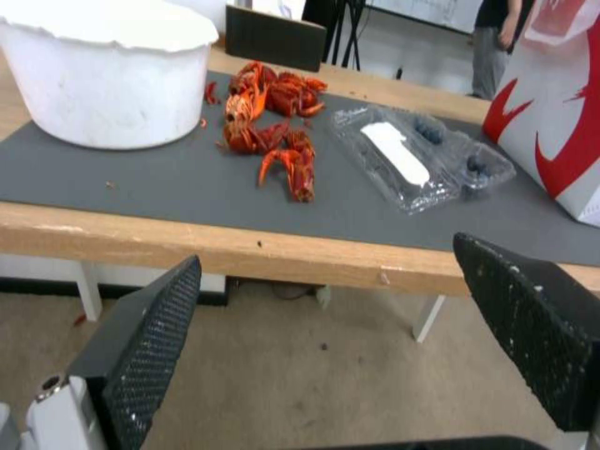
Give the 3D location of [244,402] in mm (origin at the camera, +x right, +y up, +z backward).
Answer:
(-183, -422, -989)

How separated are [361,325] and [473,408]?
46.9 cm

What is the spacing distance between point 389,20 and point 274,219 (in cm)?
309.0

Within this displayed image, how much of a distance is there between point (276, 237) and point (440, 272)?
0.162 meters

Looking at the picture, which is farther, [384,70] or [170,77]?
[384,70]

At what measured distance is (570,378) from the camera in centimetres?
6.9

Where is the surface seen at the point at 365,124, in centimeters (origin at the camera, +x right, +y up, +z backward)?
(10.3, 12.4, -47.9)

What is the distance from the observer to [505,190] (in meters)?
0.462

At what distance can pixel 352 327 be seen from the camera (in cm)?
127.9

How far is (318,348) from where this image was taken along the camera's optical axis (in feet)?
3.853

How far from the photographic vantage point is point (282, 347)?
3.762ft

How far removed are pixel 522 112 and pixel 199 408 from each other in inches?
39.64

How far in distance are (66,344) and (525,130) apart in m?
1.353

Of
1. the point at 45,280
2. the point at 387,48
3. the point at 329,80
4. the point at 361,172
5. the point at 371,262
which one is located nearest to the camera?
the point at 371,262

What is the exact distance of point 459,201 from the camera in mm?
407

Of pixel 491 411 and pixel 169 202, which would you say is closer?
pixel 169 202

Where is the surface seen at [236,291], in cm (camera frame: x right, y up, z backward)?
(-26.7, -19.7, -128.0)

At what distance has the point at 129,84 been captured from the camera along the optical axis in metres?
0.292

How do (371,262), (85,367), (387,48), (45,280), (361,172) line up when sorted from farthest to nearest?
(387,48) → (45,280) → (361,172) → (371,262) → (85,367)

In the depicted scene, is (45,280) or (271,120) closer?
(271,120)

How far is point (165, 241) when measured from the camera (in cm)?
25.0

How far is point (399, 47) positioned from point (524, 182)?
2.874 metres

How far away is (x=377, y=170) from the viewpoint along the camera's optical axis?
1.294 ft
